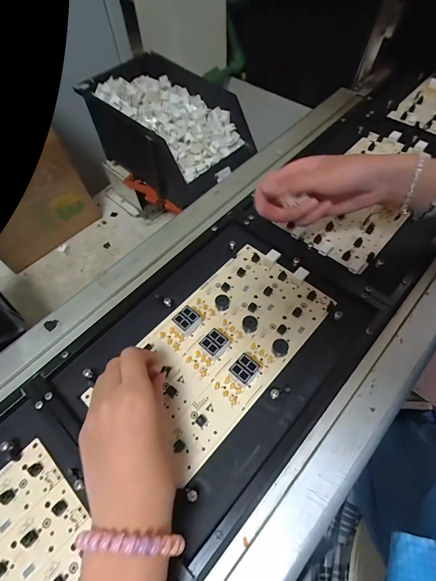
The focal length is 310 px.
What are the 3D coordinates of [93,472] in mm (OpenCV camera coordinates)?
(-85, 124, 211)

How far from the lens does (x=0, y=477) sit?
0.278 metres

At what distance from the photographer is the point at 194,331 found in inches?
13.48

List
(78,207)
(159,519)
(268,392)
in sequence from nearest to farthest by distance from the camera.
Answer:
(159,519)
(268,392)
(78,207)

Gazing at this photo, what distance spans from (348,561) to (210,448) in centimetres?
24.6

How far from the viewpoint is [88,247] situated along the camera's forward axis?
0.555m

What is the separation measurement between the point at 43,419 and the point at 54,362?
0.179 feet

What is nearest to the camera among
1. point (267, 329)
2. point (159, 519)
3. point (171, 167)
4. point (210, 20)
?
point (159, 519)

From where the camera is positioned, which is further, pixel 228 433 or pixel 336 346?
pixel 336 346

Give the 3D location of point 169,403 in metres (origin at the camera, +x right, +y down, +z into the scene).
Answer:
(-0.048, 0.111, 0.303)

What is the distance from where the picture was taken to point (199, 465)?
27.4 cm

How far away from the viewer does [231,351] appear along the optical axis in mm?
326

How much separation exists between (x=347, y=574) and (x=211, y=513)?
0.233 meters

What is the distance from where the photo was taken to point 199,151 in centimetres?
47.2

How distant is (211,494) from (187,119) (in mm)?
501

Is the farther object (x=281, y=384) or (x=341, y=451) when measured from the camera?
(x=281, y=384)

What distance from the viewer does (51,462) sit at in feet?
0.926

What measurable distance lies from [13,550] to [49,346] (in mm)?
170

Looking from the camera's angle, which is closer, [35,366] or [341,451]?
[341,451]

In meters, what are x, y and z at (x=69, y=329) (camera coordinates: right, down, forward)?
(-0.163, 0.043, 0.340)

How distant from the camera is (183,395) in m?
0.306

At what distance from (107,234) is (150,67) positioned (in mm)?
287

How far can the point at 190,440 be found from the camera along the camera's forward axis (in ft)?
0.937
